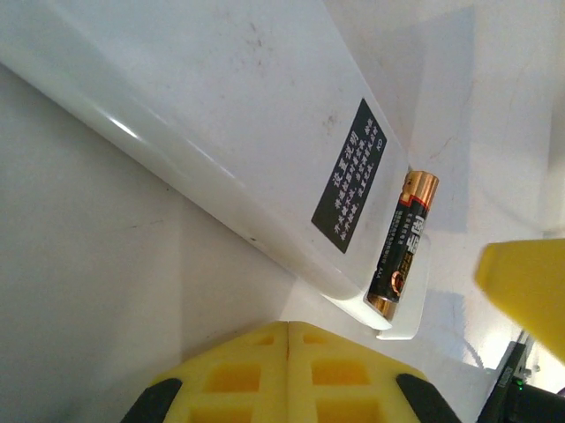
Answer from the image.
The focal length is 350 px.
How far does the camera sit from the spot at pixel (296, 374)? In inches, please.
~2.5 in
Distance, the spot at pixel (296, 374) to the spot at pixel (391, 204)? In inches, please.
~2.3 in
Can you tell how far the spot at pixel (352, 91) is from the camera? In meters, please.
~0.084 m
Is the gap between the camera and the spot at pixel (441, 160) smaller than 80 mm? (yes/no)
No
